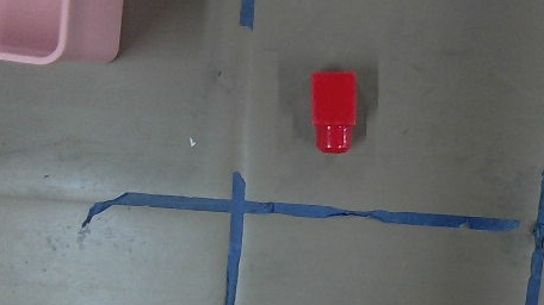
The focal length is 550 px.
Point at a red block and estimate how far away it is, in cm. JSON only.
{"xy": [335, 97], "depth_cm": 39.1}
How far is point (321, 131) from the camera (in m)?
0.402
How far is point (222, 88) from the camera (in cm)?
41.9
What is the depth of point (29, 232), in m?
0.430
